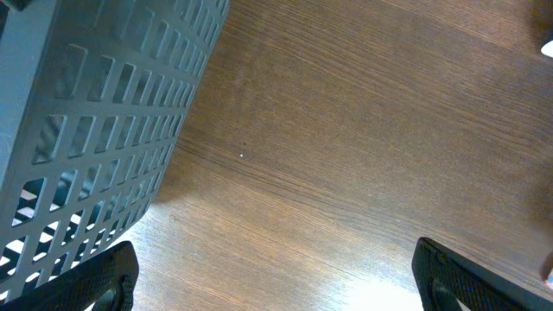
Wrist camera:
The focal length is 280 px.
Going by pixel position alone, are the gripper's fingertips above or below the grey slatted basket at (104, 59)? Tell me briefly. In the 2D image, the gripper's fingertips are below the grey slatted basket at (104, 59).
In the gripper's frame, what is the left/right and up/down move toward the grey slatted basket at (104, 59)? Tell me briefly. Move 95 mm left and 53 mm up.
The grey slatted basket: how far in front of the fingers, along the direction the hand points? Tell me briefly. 91 mm or so.
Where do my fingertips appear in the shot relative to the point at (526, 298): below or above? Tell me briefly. In the shot, the fingertips are above the point at (526, 298).
